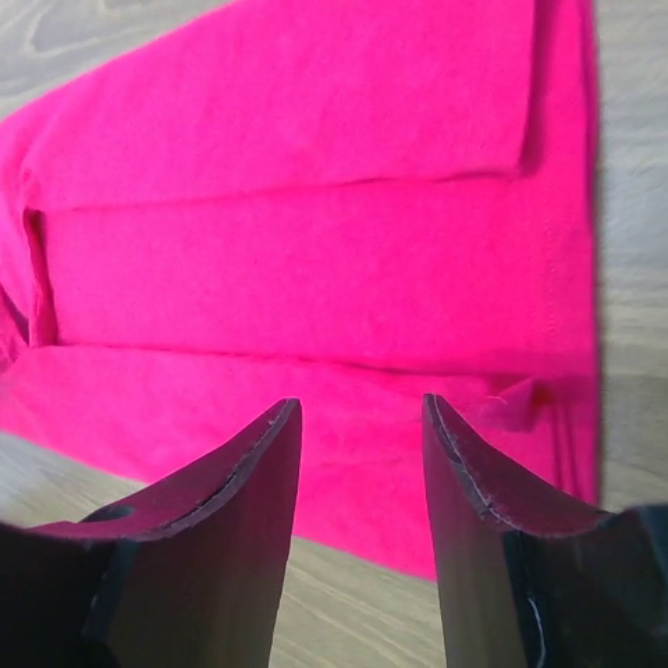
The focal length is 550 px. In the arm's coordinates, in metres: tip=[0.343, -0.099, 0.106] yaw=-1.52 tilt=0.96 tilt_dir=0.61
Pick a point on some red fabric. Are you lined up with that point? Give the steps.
Red fabric: pixel (319, 202)
Going straight down, the gripper lands at: (485, 371)
Gap right in the image: about -0.080 m
Gap up in the image: about 0.069 m
Image right, in the arm's axes = (cos(yaw), sin(yaw)) = (cos(-1.52), sin(-1.52)) = (0.051, -0.999)
Image up, in the arm's axes = (-sin(yaw), cos(yaw)) = (0.999, 0.051)
Move = gap right * image right + gap up * image up = -0.080 * (0.051, -0.999) + 0.069 * (0.999, 0.051) = (0.065, 0.083) m
Target = tip + move = (0.343, -0.099) + (0.065, 0.083) = (0.408, -0.016) m
Distance to move = sqrt(0.065^2 + 0.083^2) = 0.105 m
Lined up (within 0.02 m)? 0.105 >= 0.02, so no
